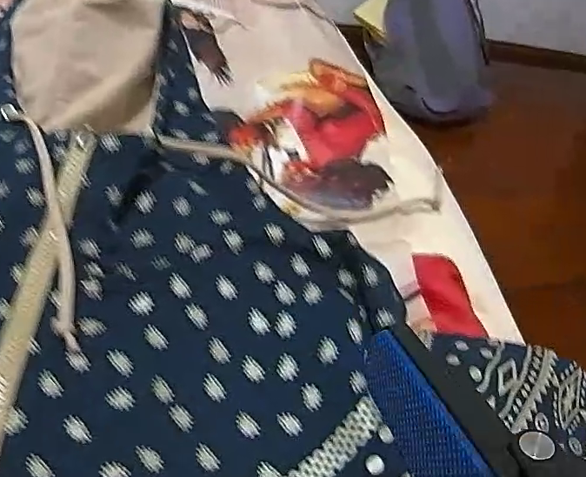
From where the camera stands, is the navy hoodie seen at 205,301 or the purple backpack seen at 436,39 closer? The navy hoodie is closer.
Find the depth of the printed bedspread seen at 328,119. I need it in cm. Approximately 46.4 cm.
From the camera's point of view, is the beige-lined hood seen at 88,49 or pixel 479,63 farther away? Pixel 479,63 is deeper.
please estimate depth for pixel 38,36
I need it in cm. It's 33.2 cm away.
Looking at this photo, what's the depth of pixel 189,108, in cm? It's roughly 39.0 cm from the lens.
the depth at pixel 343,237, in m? The depth is 0.331 m.
